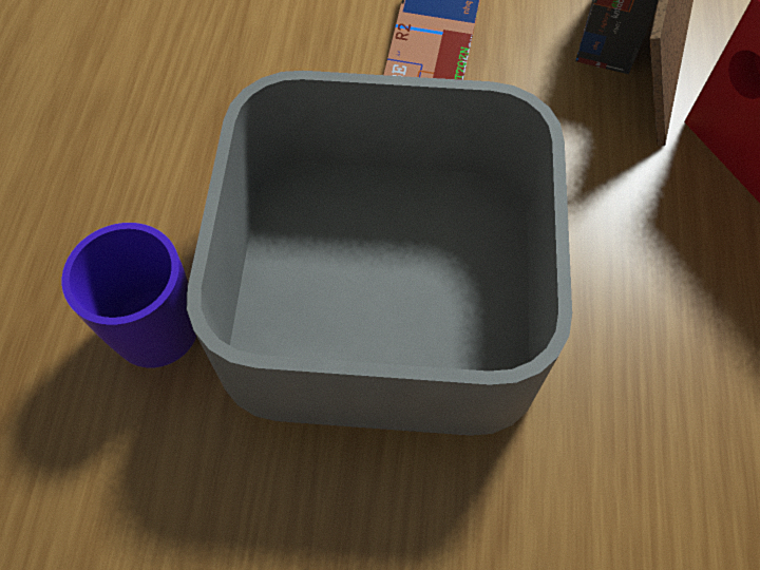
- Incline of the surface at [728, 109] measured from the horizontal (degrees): 90
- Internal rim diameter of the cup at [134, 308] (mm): 46
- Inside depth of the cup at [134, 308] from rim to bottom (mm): 58
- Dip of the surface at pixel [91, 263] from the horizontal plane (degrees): 88
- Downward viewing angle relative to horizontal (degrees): 63
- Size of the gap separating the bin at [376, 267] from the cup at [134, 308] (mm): 9
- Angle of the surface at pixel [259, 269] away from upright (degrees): 90
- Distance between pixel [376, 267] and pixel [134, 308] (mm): 131
